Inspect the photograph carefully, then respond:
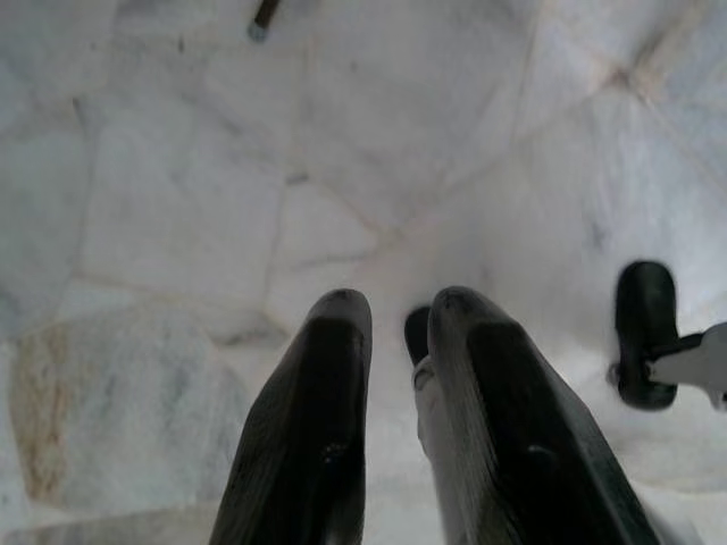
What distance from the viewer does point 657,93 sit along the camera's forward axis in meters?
0.627

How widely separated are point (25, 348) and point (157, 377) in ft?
0.794

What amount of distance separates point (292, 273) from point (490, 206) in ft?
1.000

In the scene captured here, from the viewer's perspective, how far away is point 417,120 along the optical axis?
0.666m

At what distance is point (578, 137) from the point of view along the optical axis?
2.095ft

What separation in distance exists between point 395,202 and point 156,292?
0.401 metres

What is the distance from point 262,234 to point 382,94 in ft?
0.892

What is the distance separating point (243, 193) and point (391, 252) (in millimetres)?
243

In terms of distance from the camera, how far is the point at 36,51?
33.10 inches

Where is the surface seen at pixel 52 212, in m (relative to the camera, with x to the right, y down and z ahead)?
(-0.542, -0.100, 0.783)

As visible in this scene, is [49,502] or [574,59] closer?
[574,59]

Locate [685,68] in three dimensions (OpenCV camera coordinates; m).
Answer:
(0.428, -0.274, 0.623)

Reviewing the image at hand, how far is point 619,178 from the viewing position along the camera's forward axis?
63.3cm

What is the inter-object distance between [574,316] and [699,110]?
323mm

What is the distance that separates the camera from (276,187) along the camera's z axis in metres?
0.695

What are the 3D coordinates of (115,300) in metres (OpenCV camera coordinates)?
(-0.408, 0.047, 0.736)

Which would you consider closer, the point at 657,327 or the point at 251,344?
the point at 657,327

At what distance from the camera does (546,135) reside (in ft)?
2.111

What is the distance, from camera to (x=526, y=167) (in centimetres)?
64.7

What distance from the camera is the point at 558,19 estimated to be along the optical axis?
25.21 inches
